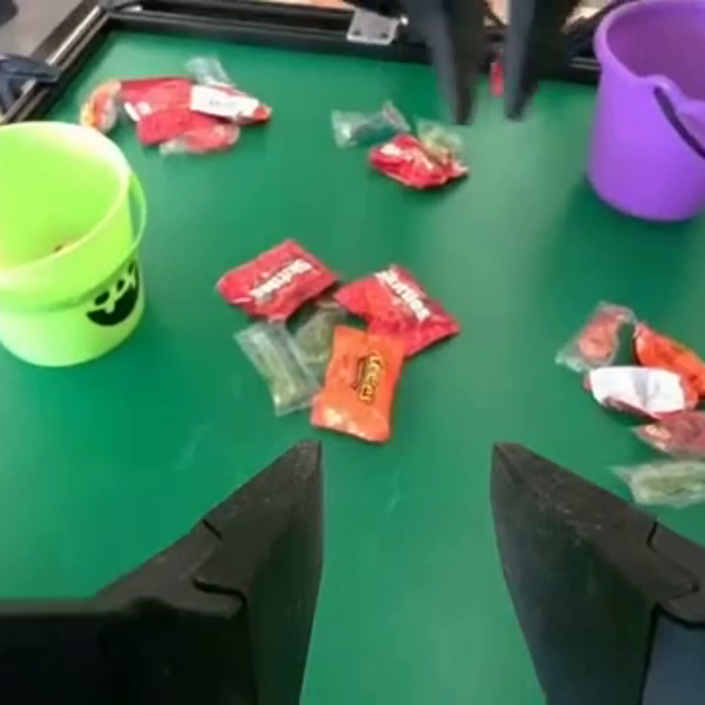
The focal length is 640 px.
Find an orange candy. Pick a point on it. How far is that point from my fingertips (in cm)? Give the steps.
Where the fingertips would meet: at (411, 470), depth ~ 11.0 cm
Orange candy: at (367, 361), depth ~ 45.1 cm
Forward = object depth - fingertip depth = 45.1 - 11.0 = 34.1 cm
Right of the fingertips ~ 0.0 cm
Down from the fingertips ~ -1.8 cm
Total distance = sqrt(forward**2 + right**2 + down**2) = sqrt(34.1**2 + 0.0**2 + (-1.8)**2) = 34.1 cm
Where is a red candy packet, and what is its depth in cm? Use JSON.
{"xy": [282, 277], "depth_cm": 50.5}
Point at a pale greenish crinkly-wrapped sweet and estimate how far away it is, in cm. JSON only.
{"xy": [674, 482], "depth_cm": 41.2}
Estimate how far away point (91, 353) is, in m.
0.462
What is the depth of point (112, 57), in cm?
70.1
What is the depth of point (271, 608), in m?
0.066
